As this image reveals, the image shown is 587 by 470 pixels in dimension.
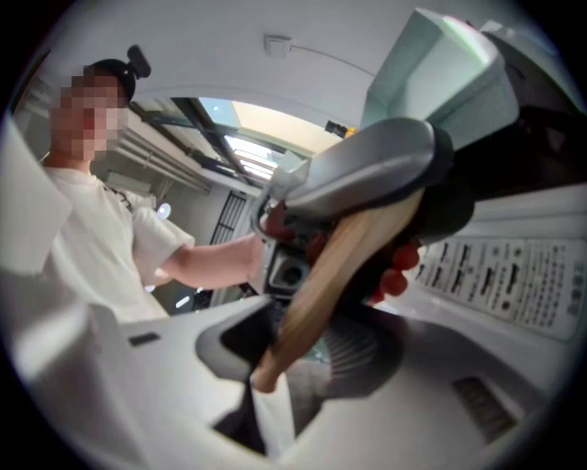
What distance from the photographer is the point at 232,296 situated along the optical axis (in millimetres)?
4825

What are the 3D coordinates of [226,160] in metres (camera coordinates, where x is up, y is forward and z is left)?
(1.491, 2.501, 1.424)

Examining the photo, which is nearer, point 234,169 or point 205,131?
point 205,131

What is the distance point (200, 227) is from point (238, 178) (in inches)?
102.55

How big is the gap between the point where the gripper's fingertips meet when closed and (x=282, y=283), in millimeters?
23

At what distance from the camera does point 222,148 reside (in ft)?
6.759

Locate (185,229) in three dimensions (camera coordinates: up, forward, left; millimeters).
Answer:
(131, 4825, 4491)

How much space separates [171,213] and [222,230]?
7.790ft

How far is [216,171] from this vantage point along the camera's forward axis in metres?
4.260

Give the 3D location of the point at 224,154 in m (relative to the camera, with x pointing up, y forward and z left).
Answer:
(1.484, 2.275, 1.352)

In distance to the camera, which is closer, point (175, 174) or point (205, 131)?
point (205, 131)

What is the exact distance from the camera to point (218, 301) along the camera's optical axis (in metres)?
4.720

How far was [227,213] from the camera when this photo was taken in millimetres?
5311

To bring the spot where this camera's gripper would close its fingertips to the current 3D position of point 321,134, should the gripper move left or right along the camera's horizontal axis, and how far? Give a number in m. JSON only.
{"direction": "right", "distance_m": 0.259}

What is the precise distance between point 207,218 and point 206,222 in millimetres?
154

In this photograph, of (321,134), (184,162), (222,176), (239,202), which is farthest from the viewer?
(239,202)

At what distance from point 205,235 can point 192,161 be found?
112.55 inches

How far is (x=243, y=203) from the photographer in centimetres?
541.5

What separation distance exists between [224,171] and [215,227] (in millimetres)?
2274

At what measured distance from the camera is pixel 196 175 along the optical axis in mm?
4435

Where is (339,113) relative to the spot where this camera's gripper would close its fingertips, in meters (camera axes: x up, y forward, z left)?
(0.616, 0.412, -0.219)

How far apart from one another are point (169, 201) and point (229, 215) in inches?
108.82

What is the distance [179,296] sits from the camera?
4.628m

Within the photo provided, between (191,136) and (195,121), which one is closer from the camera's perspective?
(195,121)

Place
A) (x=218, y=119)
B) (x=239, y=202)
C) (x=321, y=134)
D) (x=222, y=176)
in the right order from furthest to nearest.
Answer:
(x=239, y=202)
(x=222, y=176)
(x=218, y=119)
(x=321, y=134)

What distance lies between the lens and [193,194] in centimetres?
486.7
